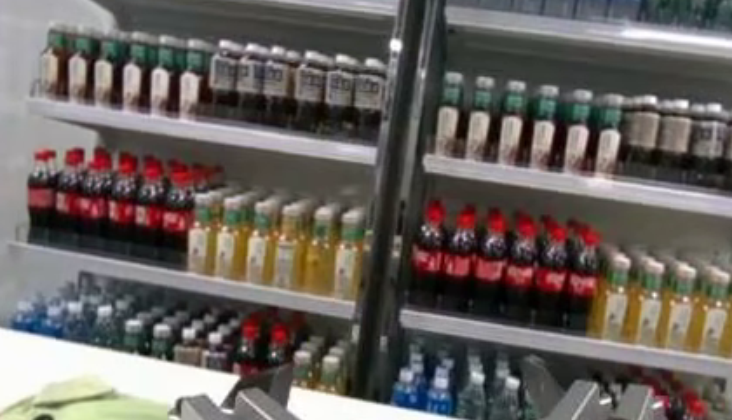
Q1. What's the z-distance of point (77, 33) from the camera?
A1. 1.45 m

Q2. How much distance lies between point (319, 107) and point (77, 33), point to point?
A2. 0.62 m

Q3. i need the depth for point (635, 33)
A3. 1.29 m

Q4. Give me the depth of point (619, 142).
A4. 1.27 m

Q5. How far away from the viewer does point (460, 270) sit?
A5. 1.30 m

